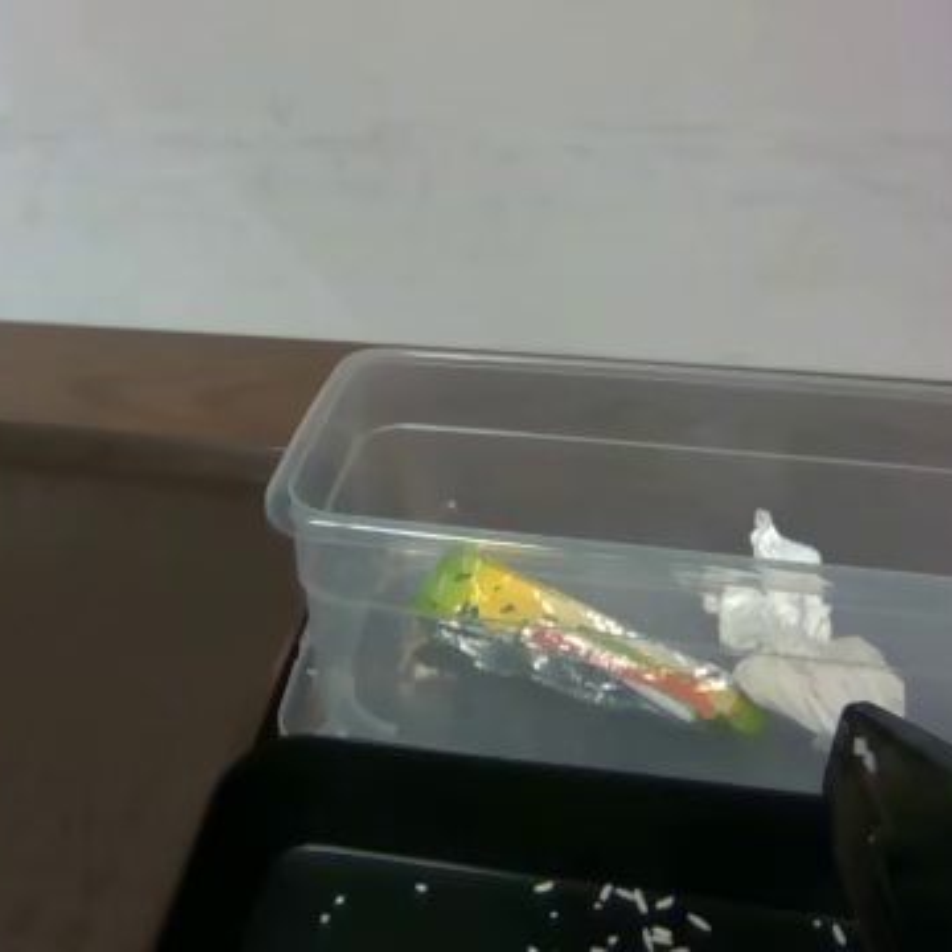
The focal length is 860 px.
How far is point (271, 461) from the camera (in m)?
0.464
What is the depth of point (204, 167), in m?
0.585
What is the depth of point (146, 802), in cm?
28.4
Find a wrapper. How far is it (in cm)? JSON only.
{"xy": [527, 633], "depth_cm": 28.2}
